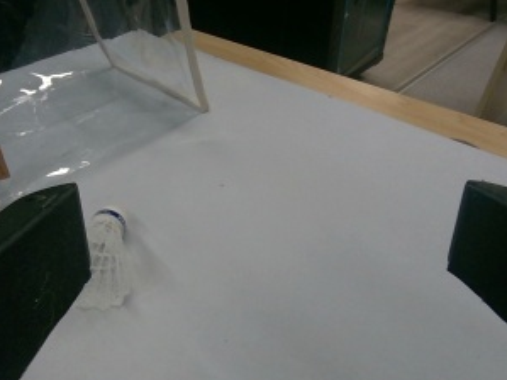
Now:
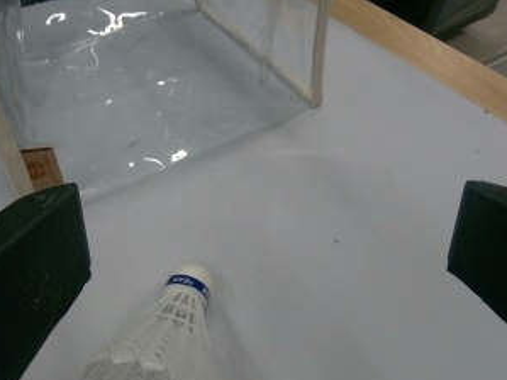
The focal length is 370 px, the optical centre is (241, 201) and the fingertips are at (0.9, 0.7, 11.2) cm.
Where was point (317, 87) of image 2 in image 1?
[202, 97]
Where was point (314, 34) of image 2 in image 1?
[188, 63]
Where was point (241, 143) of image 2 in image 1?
[149, 141]
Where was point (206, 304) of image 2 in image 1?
[122, 228]
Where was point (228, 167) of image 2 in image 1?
[139, 156]
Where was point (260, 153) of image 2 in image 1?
[164, 146]
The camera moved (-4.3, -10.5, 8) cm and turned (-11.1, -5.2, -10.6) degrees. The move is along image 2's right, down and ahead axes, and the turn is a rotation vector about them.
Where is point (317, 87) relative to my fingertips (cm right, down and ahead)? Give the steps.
Match in image 1: (202, 97)
Lens distortion: small
Corrected for the turn = (202, 97) rotated by (11.1, 5.2, 10.6) degrees = (262, 12)
Disparity in y = 12 - 87 = -75 px
Pixels from centre = 12 - 201 = -189 px
Depth = (focal length × move down - pixels from centre × move ahead) / disparity = (370 × (-10.5) - (-189) × 8) / (-75) = (-3885 - (-1512)) / (-75) = -2373 / (-75) = 31.6 cm
Right of the camera = (x - centre x) × depth / focal length = (317 - 241) × 31.6 / 370 = 6.5 cm
Down from the camera = (y - centre y) × depth / focal length = (87 - 201) × 31.6 / 370 = -9.7 cm
Offset = (right, down, depth) - fingertips = (6.5, -9.7, 31.6) - (0.9, 0.7, 11.2) = (5.6, -10.4, 20.4) cm
If I closed now, would that point be between the fingertips? no
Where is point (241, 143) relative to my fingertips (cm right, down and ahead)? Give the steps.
Match in image 1: (149, 141)
Lens distortion: small
Corrected for the turn = (149, 141) rotated by (11.1, 5.2, 10.6) degrees = (200, 52)
Disparity in y = 52 - 143 = -91 px
Pixels from centre = 52 - 201 = -149 px
Depth = (focal length × move down - pixels from centre × move ahead) / disparity = (370 × (-10.5) - (-149) × 8) / (-91) = (-3885 - (-1192)) / (-91) = -2693 / (-91) = 29.6 cm
Right of the camera = (x - centre x) × depth / focal length = (241 - 241) × 29.6 / 370 = 0.0 cm
Down from the camera = (y - centre y) × depth / focal length = (143 - 201) × 29.6 / 370 = -4.6 cm
Offset = (right, down, depth) - fingertips = (0.0, -4.6, 29.6) - (0.9, 0.7, 11.2) = (-0.9, -5.3, 18.4) cm
If I closed now, would that point be between the fingertips? no
